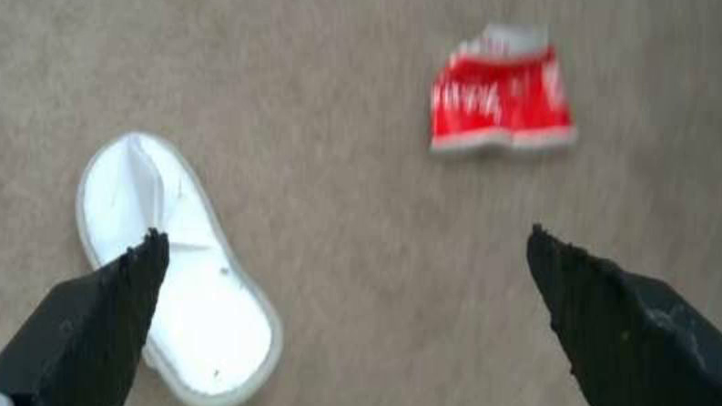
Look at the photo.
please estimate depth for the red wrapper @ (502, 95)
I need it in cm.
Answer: Approximately 46.8 centimetres.
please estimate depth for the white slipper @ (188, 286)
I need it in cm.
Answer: Approximately 34.6 centimetres.
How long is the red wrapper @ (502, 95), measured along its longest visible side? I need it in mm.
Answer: I'd say 145 millimetres.
